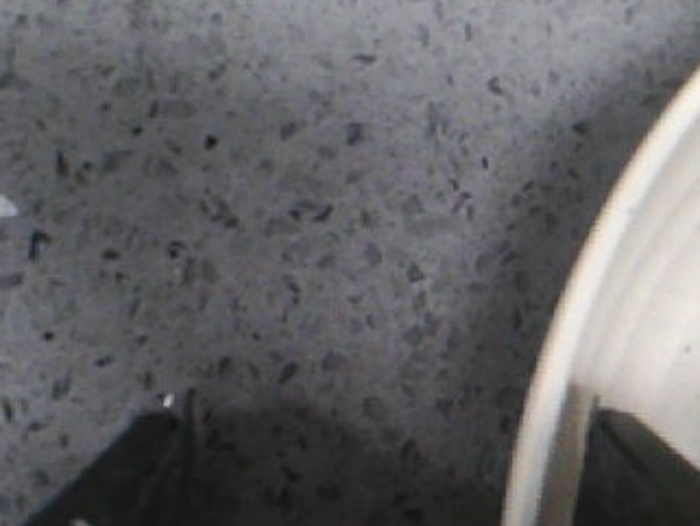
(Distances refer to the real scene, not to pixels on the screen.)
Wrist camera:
> What's the distance between the spot at <413, 36> and the spot at <46, 75>?
4.7 centimeters
> Okay, the spot at <587, 284> versus the spot at <491, 221>: which one's closer to the camera?
the spot at <587, 284>
> Camera distance of the spot at <576, 476>?
12.4 centimeters
> What's farther from the viewpoint: the spot at <644, 125> or the spot at <578, 428>?
the spot at <644, 125>
